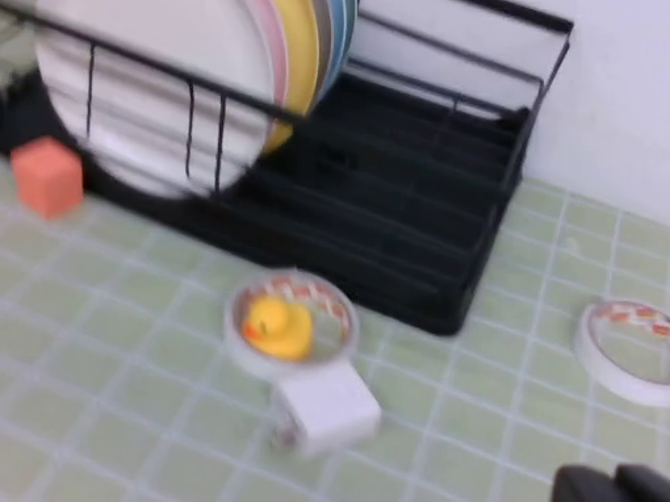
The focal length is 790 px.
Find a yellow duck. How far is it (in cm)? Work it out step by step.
Position in the image: (277, 329)
Endpoints: (270, 356), (286, 301)
Apparent size = sqrt((286 - 270)^2 + (356 - 301)^2) = 57 px
True size ≈ 3.7 cm
Depth = focal length * true size / apparent size = 790 * 3.7 / 57 = 51.3 cm
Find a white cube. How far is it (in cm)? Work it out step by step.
Position in the image: (327, 408)
Endpoints: (282, 421), (370, 393)
Apparent size = sqrt((370 - 282)^2 + (421 - 393)^2) = 92 px
True size ≈ 5.6 cm
Depth = focal length * true size / apparent size = 790 * 5.6 / 92 = 48.1 cm
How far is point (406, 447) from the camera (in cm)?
49.9
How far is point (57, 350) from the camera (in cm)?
50.9
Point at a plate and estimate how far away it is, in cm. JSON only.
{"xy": [199, 24], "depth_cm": 55.9}
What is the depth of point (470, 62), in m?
0.724
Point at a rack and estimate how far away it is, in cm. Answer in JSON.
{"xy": [382, 200], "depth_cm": 64.2}
